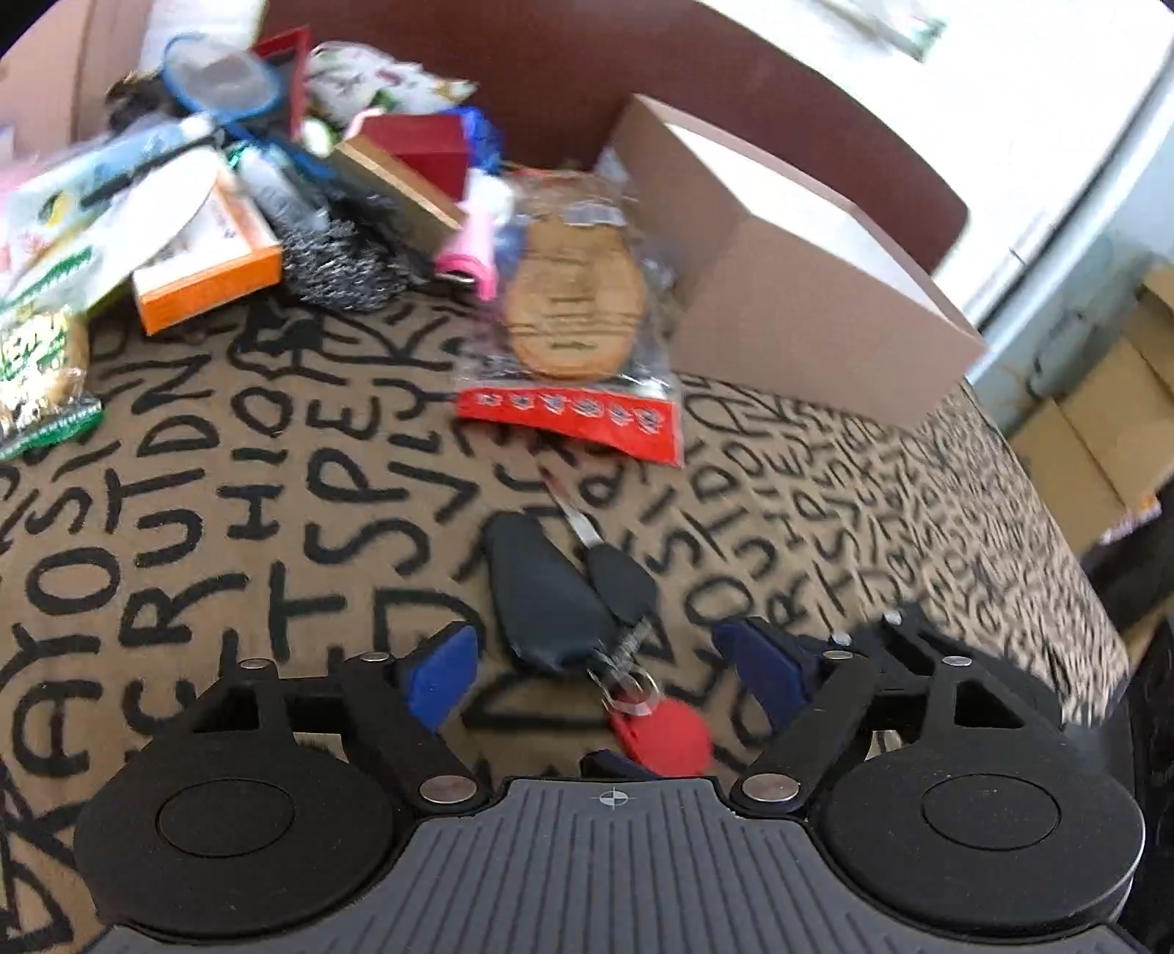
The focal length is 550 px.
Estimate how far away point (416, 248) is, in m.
0.233
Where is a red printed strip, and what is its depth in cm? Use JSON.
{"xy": [642, 428], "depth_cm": 24.7}
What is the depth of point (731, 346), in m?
0.329
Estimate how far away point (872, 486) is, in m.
0.365
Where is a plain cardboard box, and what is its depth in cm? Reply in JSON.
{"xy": [800, 299], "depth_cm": 30.4}
